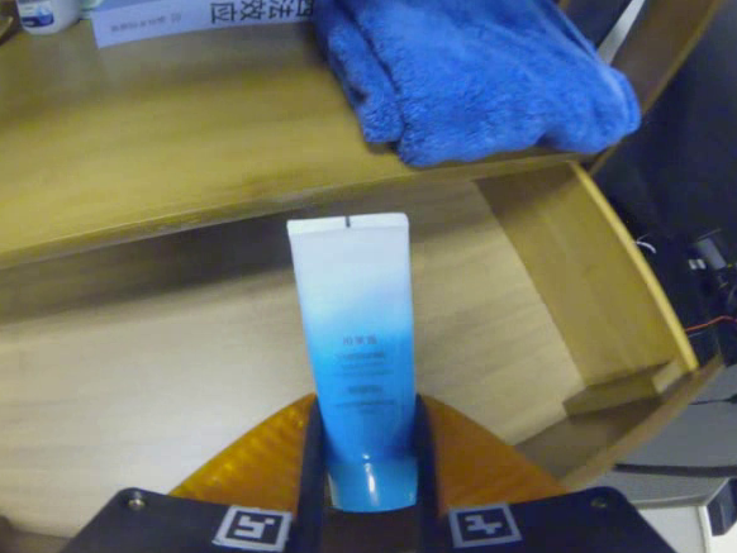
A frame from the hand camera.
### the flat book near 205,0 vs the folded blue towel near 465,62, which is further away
The flat book

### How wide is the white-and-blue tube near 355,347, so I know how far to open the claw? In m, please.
Approximately 0.033 meters

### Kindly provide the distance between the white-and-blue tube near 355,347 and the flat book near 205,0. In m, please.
Approximately 0.275 meters

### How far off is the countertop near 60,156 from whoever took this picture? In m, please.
Approximately 0.165 meters

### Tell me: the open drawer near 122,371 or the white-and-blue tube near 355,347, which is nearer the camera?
The white-and-blue tube

